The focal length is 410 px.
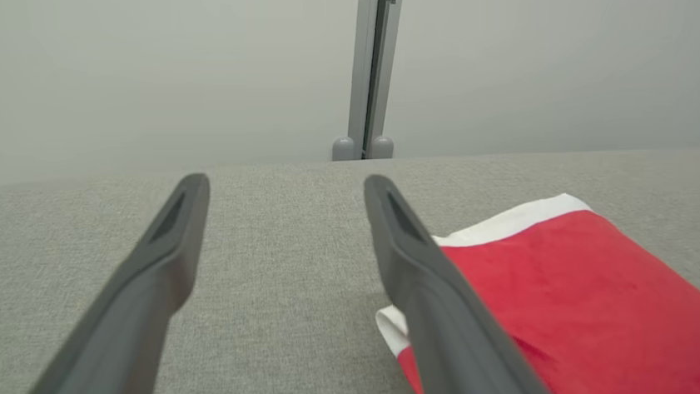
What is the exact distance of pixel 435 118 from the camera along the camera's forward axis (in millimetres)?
763

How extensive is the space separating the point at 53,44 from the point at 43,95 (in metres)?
0.09

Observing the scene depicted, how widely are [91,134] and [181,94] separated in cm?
18.5

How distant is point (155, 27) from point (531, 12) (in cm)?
60.3

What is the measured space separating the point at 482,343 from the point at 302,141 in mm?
694

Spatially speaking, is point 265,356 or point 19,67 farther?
point 19,67

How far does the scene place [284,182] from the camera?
0.39 metres

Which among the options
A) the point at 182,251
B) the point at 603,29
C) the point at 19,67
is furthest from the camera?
the point at 603,29

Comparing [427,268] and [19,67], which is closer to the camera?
[427,268]

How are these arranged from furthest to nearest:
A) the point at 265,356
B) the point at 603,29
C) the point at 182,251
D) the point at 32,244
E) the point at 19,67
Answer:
the point at 603,29 → the point at 19,67 → the point at 32,244 → the point at 265,356 → the point at 182,251

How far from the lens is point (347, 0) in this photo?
0.61m

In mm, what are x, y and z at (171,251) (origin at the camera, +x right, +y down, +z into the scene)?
(-33, 10, 73)

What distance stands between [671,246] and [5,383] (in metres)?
0.44

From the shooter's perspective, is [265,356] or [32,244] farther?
[32,244]

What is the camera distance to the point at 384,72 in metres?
0.69

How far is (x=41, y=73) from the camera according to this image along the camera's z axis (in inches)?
23.24

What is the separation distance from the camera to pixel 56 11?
54.1 centimetres

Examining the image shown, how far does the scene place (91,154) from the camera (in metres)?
0.69

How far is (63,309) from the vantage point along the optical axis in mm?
239

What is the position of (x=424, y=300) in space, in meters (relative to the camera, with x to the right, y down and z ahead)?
(0.013, 0.018, 0.077)

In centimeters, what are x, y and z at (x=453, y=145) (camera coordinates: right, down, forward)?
(19.5, -10.2, 80.3)

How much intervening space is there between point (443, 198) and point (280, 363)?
0.20m

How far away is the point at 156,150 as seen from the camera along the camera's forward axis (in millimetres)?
703
